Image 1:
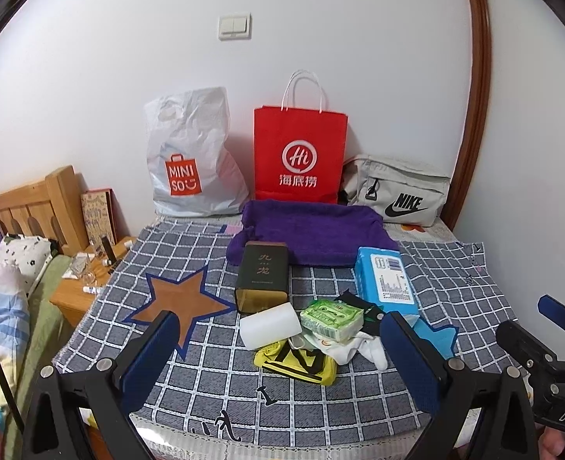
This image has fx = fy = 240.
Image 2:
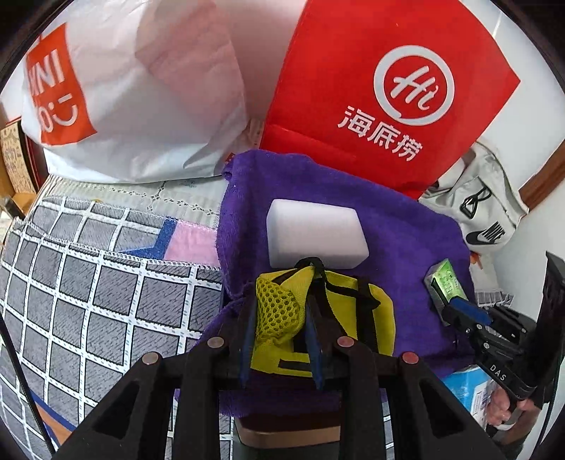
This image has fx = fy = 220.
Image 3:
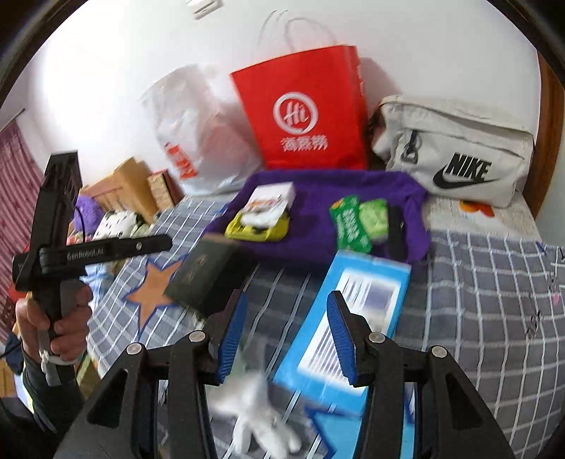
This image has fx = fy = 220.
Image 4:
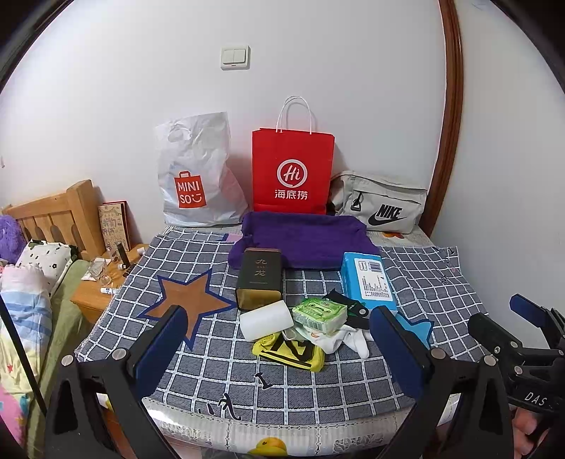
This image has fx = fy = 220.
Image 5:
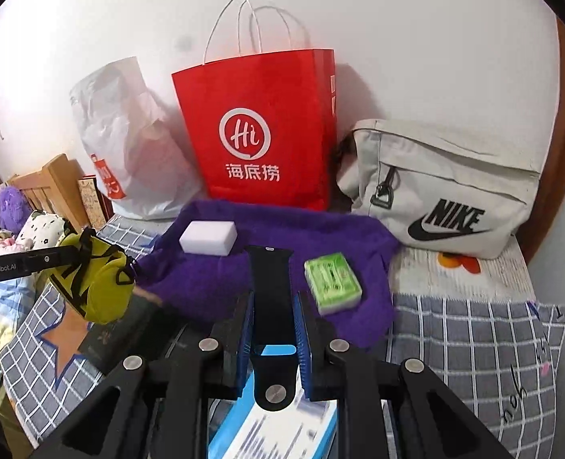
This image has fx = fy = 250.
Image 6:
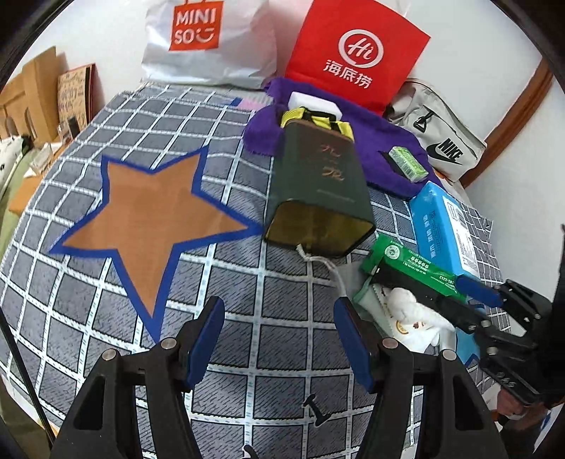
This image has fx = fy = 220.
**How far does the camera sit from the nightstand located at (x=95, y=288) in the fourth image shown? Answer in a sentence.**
The nightstand located at (x=95, y=288) in the fourth image shown lies at roughly 22.3 inches from the camera.

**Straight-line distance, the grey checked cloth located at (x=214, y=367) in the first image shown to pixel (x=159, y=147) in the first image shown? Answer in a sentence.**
distance from the grey checked cloth located at (x=214, y=367) in the first image shown to pixel (x=159, y=147) in the first image shown is roughly 18.6 inches

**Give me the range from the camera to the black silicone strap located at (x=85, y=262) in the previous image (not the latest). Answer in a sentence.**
The distance from the camera to the black silicone strap located at (x=85, y=262) in the previous image (not the latest) is 7.2 inches.

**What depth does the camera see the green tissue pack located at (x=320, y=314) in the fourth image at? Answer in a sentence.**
The distance from the camera to the green tissue pack located at (x=320, y=314) in the fourth image is 12.1 inches.

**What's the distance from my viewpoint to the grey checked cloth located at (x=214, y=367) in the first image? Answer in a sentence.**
The distance between the lens and the grey checked cloth located at (x=214, y=367) in the first image is 11.0 inches.

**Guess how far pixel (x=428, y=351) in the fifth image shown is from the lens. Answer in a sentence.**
By my estimate, pixel (x=428, y=351) in the fifth image shown is 8.8 inches from the camera.

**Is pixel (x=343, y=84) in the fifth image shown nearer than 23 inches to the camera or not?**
yes

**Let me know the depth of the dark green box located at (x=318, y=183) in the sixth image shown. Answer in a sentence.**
The distance between the lens and the dark green box located at (x=318, y=183) in the sixth image shown is 5.9 inches.

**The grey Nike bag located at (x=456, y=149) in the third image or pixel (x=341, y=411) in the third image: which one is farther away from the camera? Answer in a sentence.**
Measured from the camera, the farther of the grey Nike bag located at (x=456, y=149) in the third image and pixel (x=341, y=411) in the third image is the grey Nike bag located at (x=456, y=149) in the third image.

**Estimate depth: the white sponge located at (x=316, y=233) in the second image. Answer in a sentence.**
Seen from the camera, the white sponge located at (x=316, y=233) in the second image lies at a depth of 6.4 inches.

